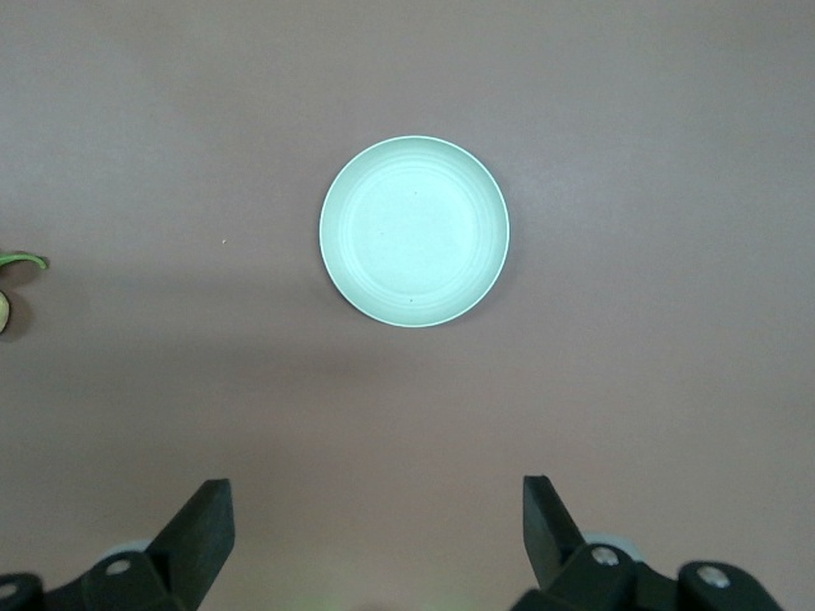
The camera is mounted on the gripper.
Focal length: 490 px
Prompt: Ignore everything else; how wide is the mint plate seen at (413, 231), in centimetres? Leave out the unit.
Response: 22.7

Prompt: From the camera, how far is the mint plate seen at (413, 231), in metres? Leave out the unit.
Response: 0.602

